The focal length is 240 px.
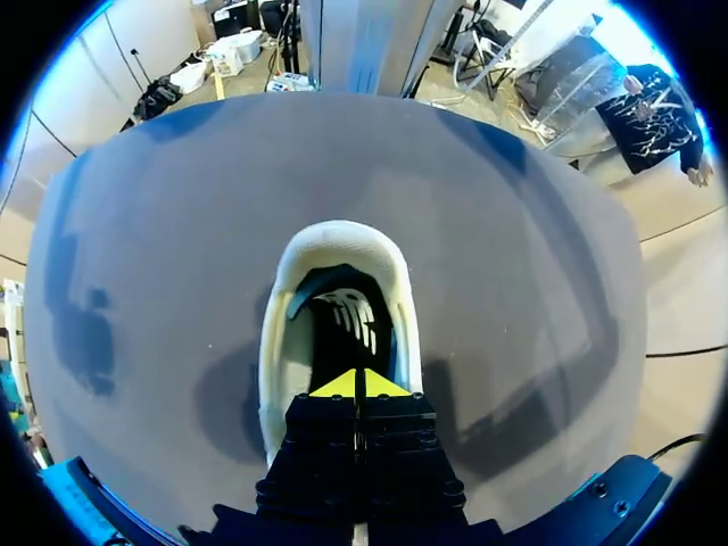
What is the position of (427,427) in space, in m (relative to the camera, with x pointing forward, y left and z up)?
(0.064, -0.021, -0.047)

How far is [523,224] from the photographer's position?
232mm

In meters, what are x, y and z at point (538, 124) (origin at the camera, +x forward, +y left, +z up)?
(1.366, -1.576, 1.374)

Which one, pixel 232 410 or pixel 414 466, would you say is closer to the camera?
pixel 414 466

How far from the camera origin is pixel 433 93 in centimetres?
127.2

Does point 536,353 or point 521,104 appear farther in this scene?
point 521,104

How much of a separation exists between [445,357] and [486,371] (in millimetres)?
49

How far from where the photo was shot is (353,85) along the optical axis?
46.3 cm

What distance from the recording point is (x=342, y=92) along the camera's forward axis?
0.237m

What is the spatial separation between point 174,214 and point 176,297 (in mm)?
87

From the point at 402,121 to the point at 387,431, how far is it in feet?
0.960

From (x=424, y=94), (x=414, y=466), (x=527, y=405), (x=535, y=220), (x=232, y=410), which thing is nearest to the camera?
(x=414, y=466)

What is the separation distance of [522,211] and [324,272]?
260 millimetres

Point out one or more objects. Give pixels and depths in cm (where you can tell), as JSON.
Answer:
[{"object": "white shoe", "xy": [341, 241]}, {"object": "dark bench", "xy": [512, 228], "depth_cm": 22.8}]

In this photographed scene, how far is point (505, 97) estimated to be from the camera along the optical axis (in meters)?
1.453

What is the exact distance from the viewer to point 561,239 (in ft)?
0.785

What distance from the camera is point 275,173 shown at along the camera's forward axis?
20.6cm

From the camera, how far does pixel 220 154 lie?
203 mm
